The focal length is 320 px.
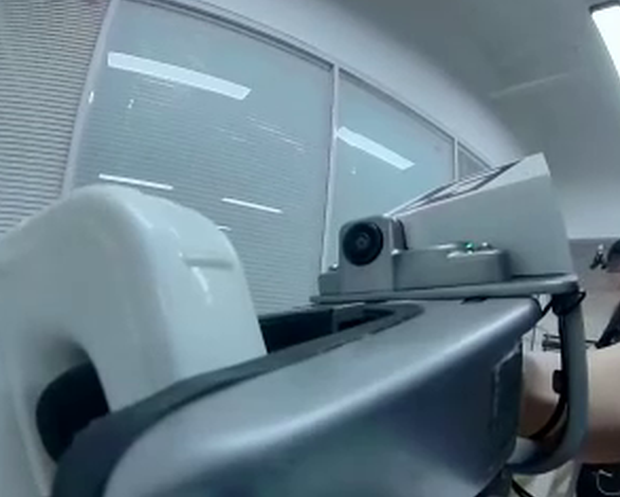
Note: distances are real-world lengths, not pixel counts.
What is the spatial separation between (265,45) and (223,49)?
0.749 ft

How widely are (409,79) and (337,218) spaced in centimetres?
118.7

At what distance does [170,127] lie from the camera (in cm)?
115.1

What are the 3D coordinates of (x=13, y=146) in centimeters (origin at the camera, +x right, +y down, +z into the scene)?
(-98.1, -41.0, 81.6)

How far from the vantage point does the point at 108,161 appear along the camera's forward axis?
1.003 m

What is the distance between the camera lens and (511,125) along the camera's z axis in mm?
2853

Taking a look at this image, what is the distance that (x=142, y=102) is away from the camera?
1.101 meters

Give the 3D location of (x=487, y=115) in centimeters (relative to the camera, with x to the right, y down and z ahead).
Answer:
(152.5, -116.2, 264.6)

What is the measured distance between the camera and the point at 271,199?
1372mm

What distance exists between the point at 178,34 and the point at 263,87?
0.433 m

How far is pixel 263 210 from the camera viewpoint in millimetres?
1342

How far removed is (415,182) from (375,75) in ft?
2.190

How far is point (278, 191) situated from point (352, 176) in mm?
447

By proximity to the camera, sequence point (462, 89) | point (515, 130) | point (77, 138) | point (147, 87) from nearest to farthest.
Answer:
1. point (77, 138)
2. point (147, 87)
3. point (462, 89)
4. point (515, 130)

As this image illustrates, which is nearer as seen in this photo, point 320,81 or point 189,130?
point 189,130

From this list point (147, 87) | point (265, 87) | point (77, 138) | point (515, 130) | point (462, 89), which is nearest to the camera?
point (77, 138)

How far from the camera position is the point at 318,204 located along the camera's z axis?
1513 mm

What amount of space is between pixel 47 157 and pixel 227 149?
682 mm

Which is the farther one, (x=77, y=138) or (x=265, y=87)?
(x=265, y=87)

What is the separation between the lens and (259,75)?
4.625 feet

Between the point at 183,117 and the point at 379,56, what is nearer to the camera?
the point at 183,117

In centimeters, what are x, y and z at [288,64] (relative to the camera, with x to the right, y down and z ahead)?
(-7.5, -90.1, 151.2)

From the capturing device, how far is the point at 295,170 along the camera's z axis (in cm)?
145.5
